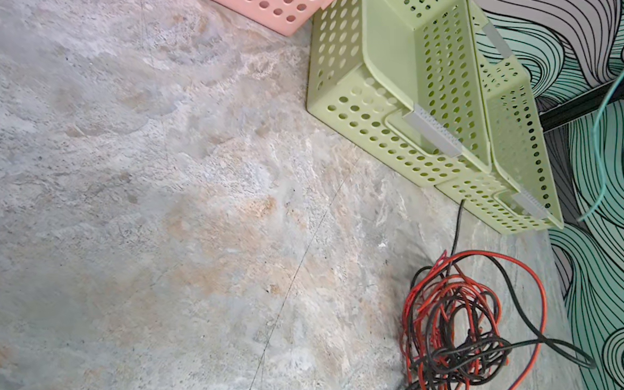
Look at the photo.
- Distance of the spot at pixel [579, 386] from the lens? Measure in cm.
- 59.3cm
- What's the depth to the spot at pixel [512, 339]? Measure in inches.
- 19.0in
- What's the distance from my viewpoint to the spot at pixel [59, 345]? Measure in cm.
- 17.2cm
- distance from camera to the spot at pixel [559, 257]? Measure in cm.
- 76.3cm
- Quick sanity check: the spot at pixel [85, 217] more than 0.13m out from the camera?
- Yes
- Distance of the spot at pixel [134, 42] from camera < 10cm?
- No
